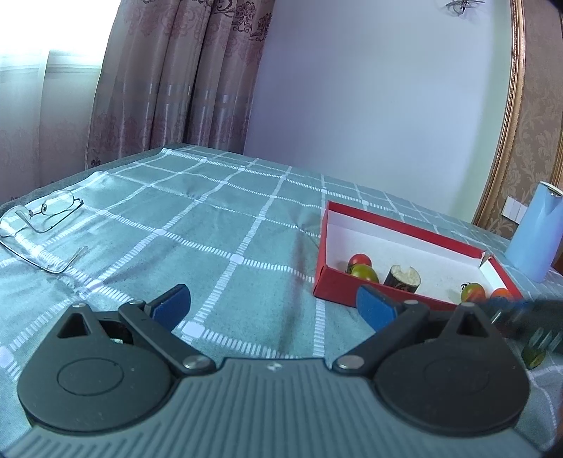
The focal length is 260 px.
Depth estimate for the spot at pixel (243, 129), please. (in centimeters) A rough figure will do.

133 centimeters

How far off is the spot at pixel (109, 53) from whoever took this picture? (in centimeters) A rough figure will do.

52 centimeters

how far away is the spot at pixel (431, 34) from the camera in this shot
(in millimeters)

812 millimeters

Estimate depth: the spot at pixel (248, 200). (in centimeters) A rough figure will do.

41 centimeters

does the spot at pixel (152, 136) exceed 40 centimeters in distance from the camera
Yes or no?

Yes

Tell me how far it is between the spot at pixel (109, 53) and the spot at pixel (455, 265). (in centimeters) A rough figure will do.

95 centimeters

